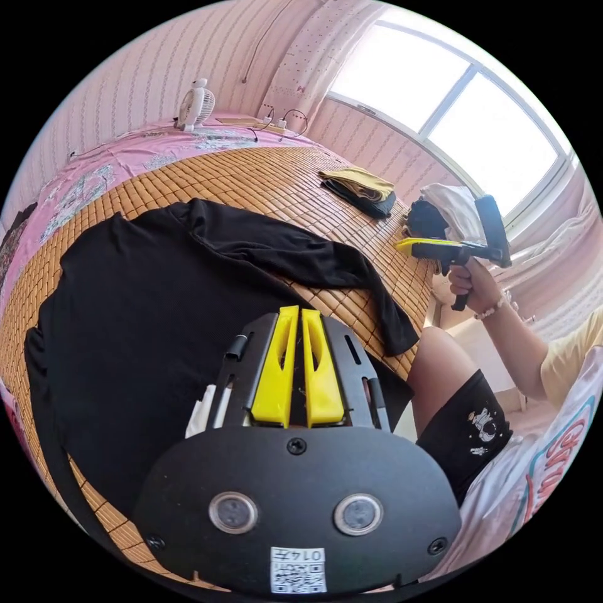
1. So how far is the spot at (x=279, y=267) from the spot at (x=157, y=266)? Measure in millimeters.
It's about 191 millimeters.
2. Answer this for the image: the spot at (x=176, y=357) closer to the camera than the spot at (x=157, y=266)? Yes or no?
yes
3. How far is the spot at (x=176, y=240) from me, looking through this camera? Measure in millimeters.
It's 231 millimeters away.
